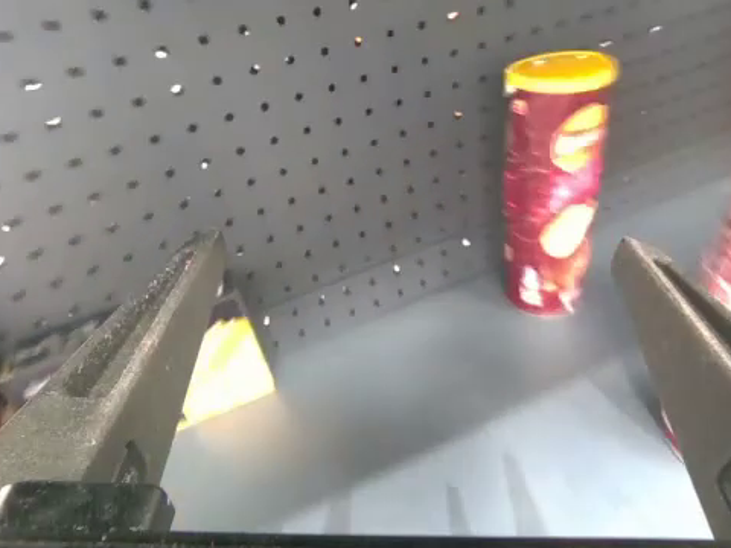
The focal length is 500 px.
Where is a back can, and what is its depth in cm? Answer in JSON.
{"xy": [553, 181], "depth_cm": 36.8}
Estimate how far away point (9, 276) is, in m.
0.325
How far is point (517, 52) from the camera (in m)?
0.397
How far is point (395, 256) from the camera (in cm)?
45.2
